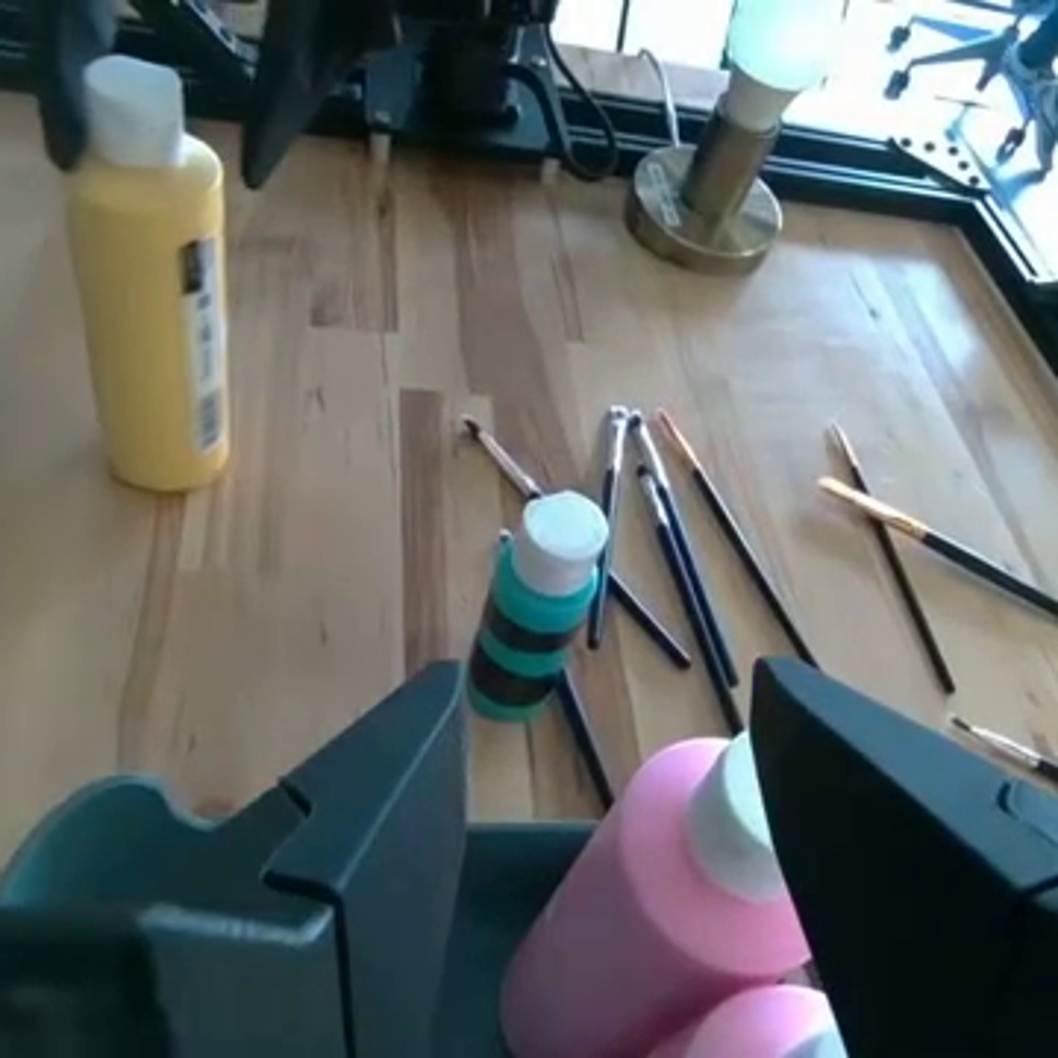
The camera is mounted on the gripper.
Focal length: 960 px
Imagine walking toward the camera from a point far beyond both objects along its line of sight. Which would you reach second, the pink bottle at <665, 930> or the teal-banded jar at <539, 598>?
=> the pink bottle
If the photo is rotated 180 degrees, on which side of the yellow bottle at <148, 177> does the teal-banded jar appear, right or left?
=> left
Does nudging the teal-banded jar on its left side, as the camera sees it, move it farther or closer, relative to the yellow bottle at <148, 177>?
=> farther
